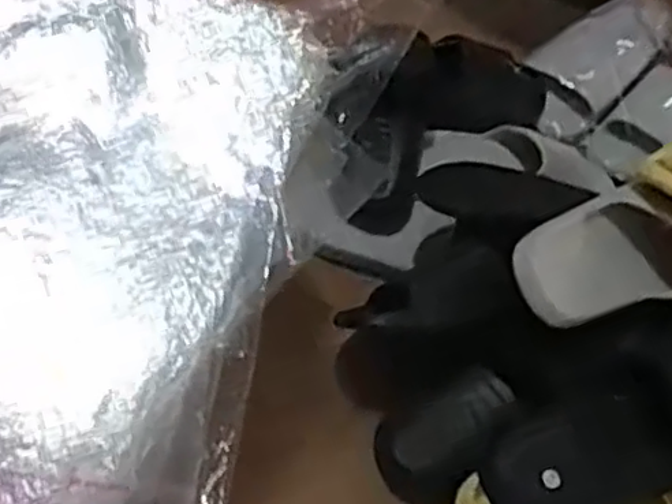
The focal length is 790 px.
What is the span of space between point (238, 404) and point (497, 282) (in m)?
0.335

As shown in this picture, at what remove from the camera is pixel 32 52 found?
58.7 centimetres

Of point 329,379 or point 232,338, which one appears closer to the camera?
point 232,338

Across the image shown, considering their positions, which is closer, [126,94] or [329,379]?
[126,94]

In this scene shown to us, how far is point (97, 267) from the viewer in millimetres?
533

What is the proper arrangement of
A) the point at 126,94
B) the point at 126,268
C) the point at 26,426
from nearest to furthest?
the point at 26,426 → the point at 126,268 → the point at 126,94

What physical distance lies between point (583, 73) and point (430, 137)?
229mm

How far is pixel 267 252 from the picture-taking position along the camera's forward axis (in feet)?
1.890

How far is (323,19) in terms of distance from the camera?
0.986m

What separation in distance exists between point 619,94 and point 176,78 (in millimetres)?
656

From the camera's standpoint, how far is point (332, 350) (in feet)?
2.690

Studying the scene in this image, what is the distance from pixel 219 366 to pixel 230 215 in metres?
0.113

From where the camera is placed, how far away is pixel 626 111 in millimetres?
1062

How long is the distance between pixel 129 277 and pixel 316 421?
0.346 metres

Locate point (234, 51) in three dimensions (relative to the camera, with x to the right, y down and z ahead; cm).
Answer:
(-8.3, -16.1, 62.4)

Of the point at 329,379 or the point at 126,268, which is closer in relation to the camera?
the point at 126,268

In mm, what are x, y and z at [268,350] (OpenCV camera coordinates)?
(-73, 100, 818)

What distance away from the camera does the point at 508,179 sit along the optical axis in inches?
34.52

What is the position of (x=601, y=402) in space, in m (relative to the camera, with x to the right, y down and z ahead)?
(0.207, 0.120, 0.705)

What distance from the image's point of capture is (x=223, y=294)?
548 mm

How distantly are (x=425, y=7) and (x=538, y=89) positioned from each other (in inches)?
7.01

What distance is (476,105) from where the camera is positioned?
1.009m

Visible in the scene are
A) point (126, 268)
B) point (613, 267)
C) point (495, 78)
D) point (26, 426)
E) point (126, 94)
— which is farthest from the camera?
point (495, 78)
